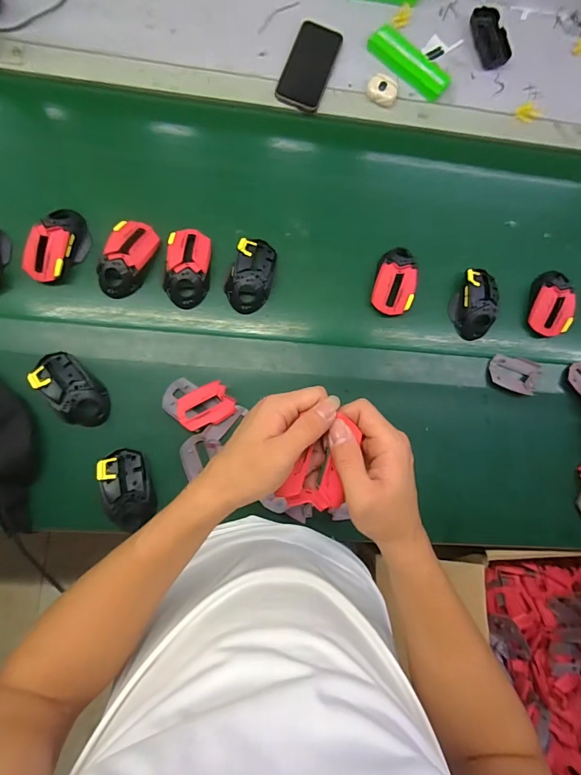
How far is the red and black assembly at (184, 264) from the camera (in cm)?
60.9
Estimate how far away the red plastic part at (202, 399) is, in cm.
58.8
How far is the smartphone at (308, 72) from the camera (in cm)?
68.0
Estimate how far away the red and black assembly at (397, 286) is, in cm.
64.4
